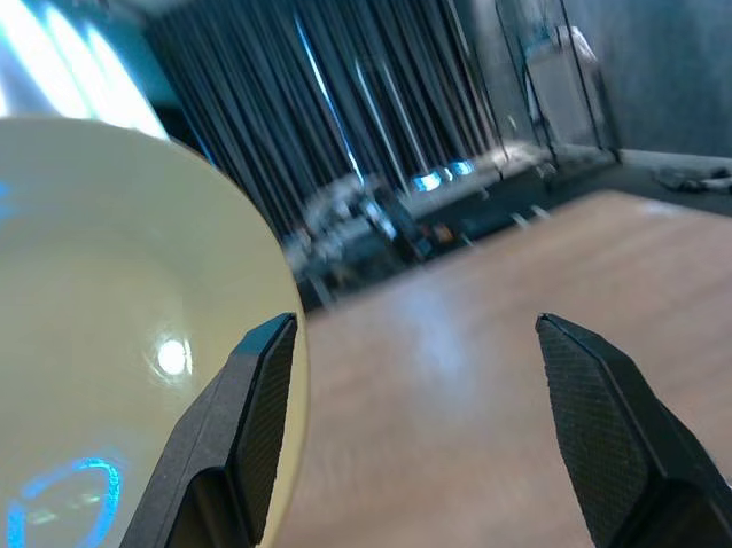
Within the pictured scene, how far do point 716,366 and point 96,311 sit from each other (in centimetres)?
36.3

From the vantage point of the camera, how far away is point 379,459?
0.364m

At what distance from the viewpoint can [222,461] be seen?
0.066 m

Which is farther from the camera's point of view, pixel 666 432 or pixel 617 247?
pixel 617 247

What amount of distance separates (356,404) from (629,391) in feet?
1.267

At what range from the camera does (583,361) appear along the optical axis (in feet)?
0.284

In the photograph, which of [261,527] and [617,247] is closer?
[261,527]

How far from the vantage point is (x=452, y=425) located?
36.2 centimetres

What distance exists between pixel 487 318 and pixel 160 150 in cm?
40.7

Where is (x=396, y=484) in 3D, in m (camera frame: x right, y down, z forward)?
(0.022, 0.151, 0.335)

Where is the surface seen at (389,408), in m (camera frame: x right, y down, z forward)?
(0.021, 0.120, 0.415)

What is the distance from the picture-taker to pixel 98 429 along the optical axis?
0.133 metres

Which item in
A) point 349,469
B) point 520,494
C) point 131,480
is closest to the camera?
point 131,480

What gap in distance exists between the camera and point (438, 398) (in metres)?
0.400

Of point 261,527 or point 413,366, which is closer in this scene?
point 261,527

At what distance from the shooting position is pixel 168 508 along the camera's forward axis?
64 mm

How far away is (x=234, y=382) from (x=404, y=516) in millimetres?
274

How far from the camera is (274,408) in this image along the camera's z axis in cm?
8.6

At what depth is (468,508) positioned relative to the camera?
0.954 ft

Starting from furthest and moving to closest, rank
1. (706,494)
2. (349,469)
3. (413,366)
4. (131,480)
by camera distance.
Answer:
(413,366) > (349,469) > (131,480) > (706,494)

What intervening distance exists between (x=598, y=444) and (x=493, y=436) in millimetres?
272

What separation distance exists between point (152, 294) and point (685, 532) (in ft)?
0.485

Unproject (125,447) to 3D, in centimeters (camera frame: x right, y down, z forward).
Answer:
(-6.7, 4.8, 12.9)
